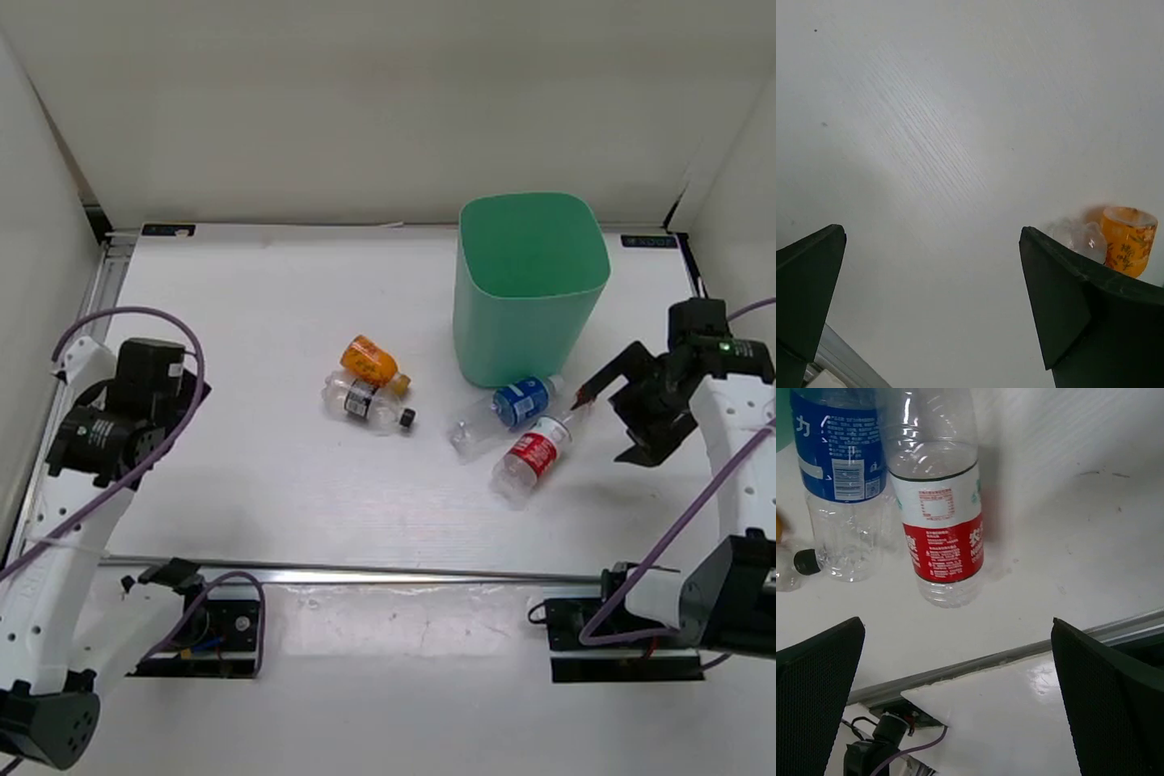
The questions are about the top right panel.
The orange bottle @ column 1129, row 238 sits 330 mm from the gripper's fingertips.
